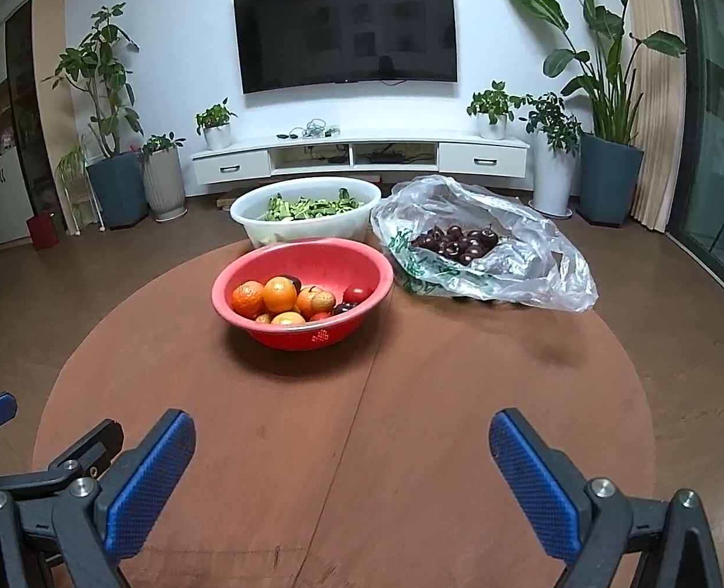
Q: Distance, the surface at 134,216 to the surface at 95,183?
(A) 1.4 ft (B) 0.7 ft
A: (A) 1.4 ft
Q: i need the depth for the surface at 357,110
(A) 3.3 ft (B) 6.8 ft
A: (B) 6.8 ft
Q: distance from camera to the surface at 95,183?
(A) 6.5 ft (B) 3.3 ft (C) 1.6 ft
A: (A) 6.5 ft
